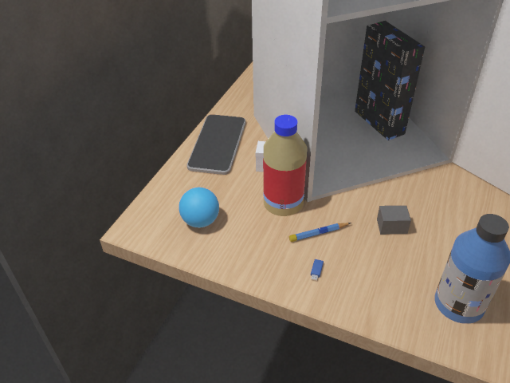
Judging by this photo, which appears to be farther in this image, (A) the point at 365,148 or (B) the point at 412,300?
(A) the point at 365,148

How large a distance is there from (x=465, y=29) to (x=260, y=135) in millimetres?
355

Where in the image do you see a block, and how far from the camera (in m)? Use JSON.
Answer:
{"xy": [394, 219], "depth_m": 0.730}

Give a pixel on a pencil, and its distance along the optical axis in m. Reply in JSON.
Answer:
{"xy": [317, 231], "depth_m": 0.745}

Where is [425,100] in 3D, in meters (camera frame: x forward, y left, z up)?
(0.876, -0.278, 0.149)

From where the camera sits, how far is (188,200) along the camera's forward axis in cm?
73.0

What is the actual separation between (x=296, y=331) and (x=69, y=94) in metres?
0.981

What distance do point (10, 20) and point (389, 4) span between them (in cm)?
54.1

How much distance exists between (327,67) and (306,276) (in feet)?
1.357

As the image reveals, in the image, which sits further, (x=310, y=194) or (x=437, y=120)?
(x=437, y=120)

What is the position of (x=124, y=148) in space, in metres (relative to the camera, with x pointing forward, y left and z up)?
(1.159, 0.282, 0.092)

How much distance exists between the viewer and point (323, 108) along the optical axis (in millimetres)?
958

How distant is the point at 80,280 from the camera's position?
1144mm

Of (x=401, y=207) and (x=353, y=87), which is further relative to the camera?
(x=353, y=87)

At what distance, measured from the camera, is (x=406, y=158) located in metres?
0.856

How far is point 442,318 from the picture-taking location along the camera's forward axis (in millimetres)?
652

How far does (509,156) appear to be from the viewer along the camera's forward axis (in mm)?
770

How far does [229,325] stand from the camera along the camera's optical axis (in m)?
1.609

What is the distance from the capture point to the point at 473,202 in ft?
2.604
